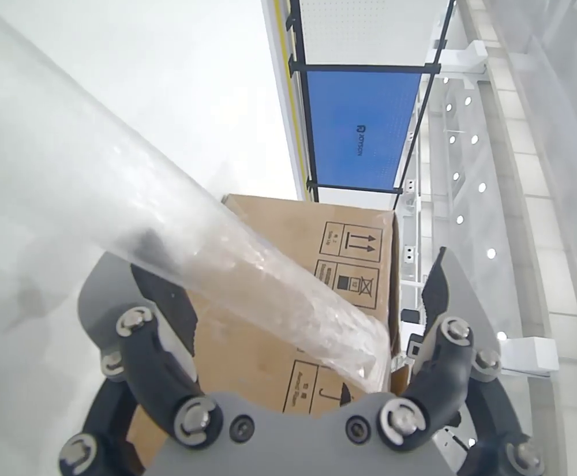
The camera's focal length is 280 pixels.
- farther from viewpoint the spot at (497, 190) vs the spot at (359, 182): the spot at (497, 190)
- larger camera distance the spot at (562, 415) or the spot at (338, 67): the spot at (562, 415)
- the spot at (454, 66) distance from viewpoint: 10.0 m
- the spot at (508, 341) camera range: 6.3 m
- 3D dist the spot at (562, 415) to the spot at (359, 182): 7.2 m
